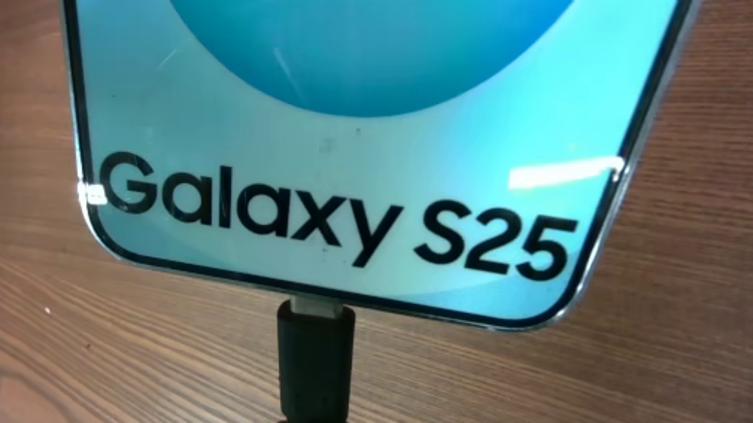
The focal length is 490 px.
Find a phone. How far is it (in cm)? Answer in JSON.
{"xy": [367, 154], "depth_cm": 5.7}
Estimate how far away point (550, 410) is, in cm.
23.6
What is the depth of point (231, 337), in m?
0.337
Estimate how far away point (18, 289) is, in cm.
47.5
